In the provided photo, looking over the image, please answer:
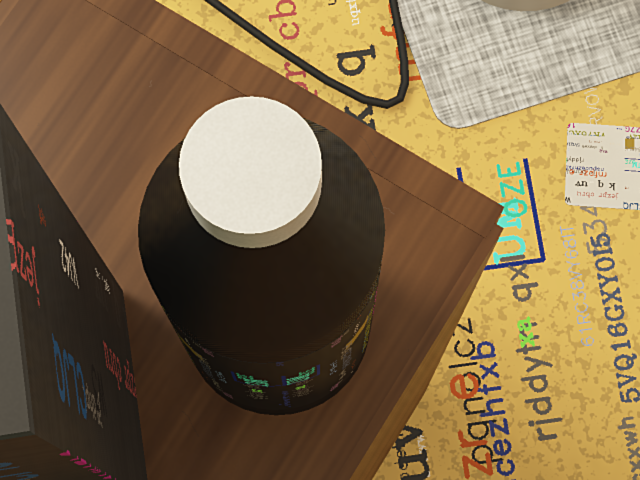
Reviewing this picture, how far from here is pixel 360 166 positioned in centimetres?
37.0

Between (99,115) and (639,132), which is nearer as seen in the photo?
(99,115)

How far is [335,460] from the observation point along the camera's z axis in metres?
0.486

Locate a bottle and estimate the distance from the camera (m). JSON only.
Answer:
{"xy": [265, 254], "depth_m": 0.334}

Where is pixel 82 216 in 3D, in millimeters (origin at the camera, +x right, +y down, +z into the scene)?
(-80, -8, 505)

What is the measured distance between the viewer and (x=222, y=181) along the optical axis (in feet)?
1.033

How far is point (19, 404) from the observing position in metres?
0.292

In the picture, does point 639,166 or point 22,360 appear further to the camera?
point 639,166

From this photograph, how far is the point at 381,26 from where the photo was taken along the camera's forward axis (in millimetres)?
967

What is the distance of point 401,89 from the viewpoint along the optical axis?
0.949 metres

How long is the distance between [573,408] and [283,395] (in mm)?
498

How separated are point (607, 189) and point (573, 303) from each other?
0.076 meters

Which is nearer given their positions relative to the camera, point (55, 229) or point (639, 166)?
point (55, 229)

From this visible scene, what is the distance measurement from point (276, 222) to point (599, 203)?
65.2cm

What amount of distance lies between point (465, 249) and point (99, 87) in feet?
0.449

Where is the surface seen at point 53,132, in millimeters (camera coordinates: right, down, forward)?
(-91, -37, 512)

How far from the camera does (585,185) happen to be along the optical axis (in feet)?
3.088

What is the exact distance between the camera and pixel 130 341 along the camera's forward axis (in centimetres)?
49.5
